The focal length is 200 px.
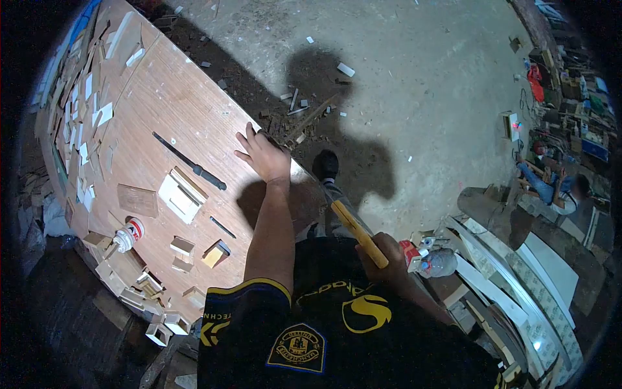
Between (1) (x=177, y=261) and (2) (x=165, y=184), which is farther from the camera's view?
(1) (x=177, y=261)

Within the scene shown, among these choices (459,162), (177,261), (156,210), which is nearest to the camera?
(156,210)

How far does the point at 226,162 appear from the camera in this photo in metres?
0.49

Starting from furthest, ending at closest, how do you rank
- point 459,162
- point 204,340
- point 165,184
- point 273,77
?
1. point 459,162
2. point 273,77
3. point 165,184
4. point 204,340

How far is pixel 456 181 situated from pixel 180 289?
7.047 feet

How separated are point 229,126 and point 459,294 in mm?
2461

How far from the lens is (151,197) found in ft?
1.57

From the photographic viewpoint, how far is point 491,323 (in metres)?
1.13

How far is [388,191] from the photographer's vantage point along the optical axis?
1453 mm

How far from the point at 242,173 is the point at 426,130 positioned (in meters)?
1.39

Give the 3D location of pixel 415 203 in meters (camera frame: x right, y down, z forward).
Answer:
(0.786, 0.020, 1.545)

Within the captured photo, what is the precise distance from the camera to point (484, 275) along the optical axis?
1.45 meters

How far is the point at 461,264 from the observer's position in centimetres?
165.7

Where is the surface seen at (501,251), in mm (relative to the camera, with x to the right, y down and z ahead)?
(1919, 535, 1423)

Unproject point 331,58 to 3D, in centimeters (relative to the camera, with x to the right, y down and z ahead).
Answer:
(6.2, -89.2, 101.4)

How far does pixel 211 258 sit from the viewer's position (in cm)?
57.7

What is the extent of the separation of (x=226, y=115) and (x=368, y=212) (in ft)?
4.05

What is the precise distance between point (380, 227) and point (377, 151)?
0.61m

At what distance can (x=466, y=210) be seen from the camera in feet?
5.34

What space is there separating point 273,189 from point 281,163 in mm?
69

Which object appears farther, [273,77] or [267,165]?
[273,77]

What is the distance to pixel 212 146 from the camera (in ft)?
1.52

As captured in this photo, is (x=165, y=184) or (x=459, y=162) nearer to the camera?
(x=165, y=184)
